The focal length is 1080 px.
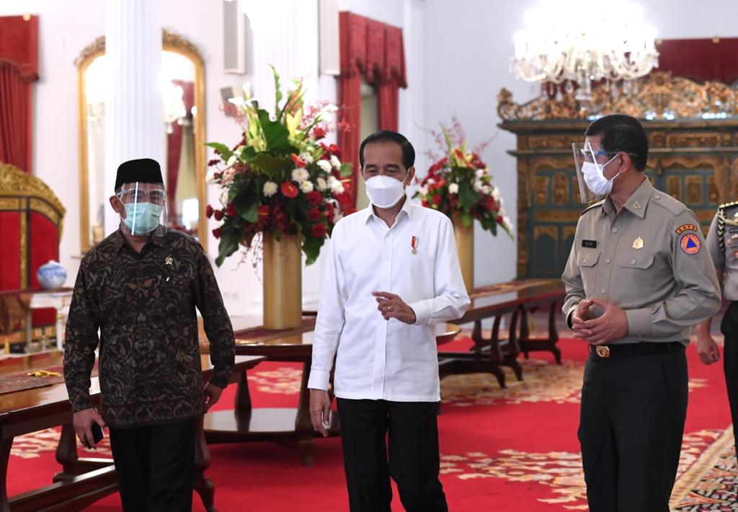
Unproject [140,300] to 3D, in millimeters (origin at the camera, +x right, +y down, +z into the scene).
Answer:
(-656, 127, 3092)

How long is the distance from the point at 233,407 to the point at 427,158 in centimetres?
842

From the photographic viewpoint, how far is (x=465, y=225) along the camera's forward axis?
8.16 m

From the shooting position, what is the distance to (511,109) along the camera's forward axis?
14352mm

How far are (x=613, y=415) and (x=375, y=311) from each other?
0.74 meters

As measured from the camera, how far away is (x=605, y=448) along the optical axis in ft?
10.1

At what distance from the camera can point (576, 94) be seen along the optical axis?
13.2 m

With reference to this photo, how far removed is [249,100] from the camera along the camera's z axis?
566 centimetres

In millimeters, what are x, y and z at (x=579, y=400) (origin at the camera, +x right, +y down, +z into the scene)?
(1494, 1028, 7664)

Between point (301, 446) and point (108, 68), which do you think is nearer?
point (301, 446)

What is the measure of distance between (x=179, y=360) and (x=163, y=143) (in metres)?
4.98

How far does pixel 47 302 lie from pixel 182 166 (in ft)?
11.6

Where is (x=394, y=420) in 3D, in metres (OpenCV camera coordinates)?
(0.07, 0.48, 3.12)

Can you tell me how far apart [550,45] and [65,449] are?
9.01 metres

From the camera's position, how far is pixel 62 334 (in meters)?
9.86

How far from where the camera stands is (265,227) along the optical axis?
5684 millimetres

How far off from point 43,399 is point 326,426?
1111 mm

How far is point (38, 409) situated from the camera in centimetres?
352

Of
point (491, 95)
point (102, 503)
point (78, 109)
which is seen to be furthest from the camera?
point (491, 95)

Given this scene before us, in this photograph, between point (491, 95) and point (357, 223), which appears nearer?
point (357, 223)

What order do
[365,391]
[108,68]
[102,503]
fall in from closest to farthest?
[365,391] → [102,503] → [108,68]

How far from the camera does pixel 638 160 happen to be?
3.07 meters

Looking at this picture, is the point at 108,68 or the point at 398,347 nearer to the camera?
the point at 398,347
